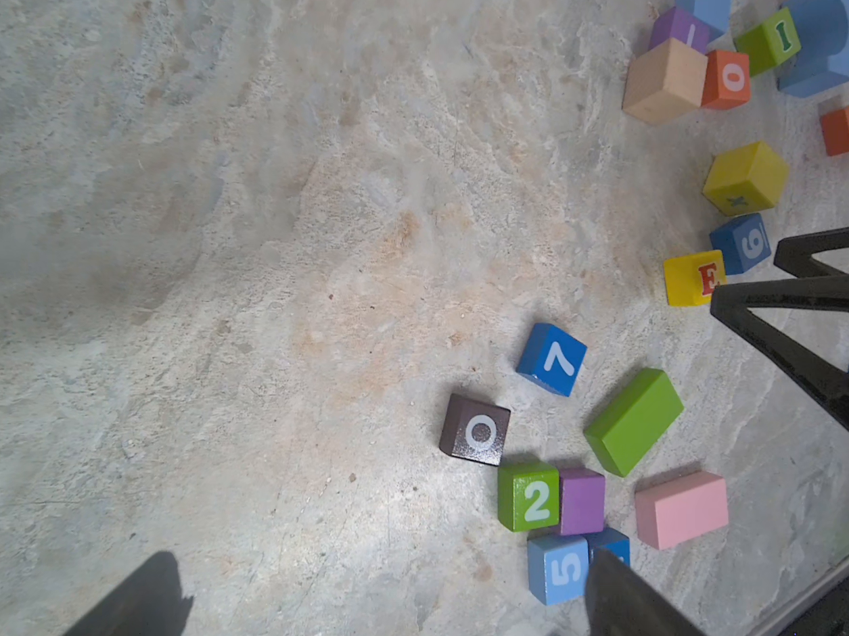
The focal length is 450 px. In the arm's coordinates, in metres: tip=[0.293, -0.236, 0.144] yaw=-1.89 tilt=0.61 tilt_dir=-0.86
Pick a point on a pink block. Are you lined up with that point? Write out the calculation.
Pink block: pixel (682, 508)
Spot straight below the gripper: (295, 431)
Offset right in the picture: about 0.232 m
Offset up in the picture: about -0.059 m
Picture right, in the arm's axes = (cos(yaw), sin(yaw)) = (cos(-1.89), sin(-1.89)) = (-0.314, -0.949)
Picture up, in the arm's axes = (-sin(yaw), cos(yaw)) = (0.949, -0.314)
Move = offset right * picture right + offset up * picture up = 0.232 * (-0.314, -0.949) + (-0.059) * (0.949, -0.314) = (-0.129, -0.202) m
Goal = tip + move = (0.293, -0.236) + (-0.129, -0.202) = (0.164, -0.438) m
Length of the move = sqrt((-0.129)^2 + (-0.202)^2) = 0.240 m
Lined up (within 0.02 m)? 0.240 >= 0.02, so no
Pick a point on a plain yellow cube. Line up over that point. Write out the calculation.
Plain yellow cube: pixel (750, 173)
Spot straight below the gripper: (295, 431)
Offset right in the picture: about 0.269 m
Offset up in the picture: about 0.132 m
Picture right, in the arm's axes = (cos(yaw), sin(yaw)) = (cos(-1.89), sin(-1.89)) = (-0.314, -0.949)
Picture up, in the arm's axes = (-sin(yaw), cos(yaw)) = (0.949, -0.314)
Move = offset right * picture right + offset up * picture up = 0.269 * (-0.314, -0.949) + 0.132 * (0.949, -0.314) = (0.041, -0.297) m
Goal = tip + move = (0.293, -0.236) + (0.041, -0.297) = (0.334, -0.533) m
Length of the move = sqrt(0.041^2 + (-0.297)^2) = 0.300 m
Lined up already (within 0.02 m)? 0.300 >= 0.02, so no
